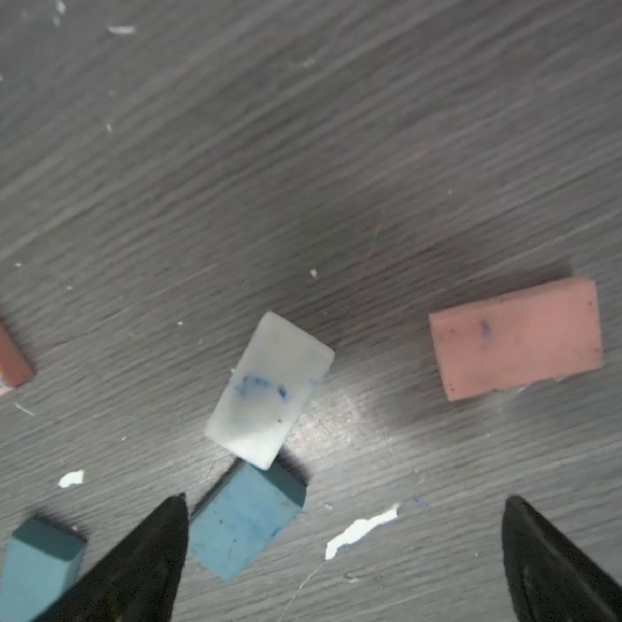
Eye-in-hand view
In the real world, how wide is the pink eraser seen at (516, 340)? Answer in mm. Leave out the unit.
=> 26
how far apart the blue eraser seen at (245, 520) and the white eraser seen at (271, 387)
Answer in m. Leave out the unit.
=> 0.05
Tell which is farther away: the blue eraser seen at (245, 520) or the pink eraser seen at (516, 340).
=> blue eraser
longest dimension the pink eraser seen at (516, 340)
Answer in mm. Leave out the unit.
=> 45
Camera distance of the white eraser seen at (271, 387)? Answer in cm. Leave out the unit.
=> 11
